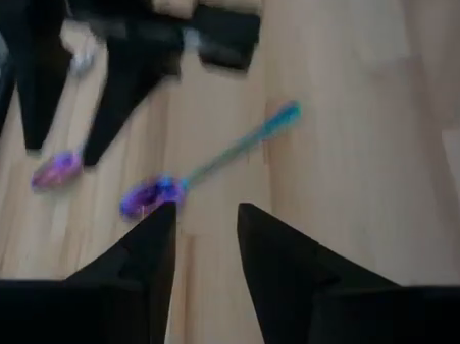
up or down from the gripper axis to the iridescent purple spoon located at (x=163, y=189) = Down
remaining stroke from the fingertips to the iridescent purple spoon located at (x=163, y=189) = 21.4 centimeters
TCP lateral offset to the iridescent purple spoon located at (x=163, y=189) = Left by 3.1 centimeters
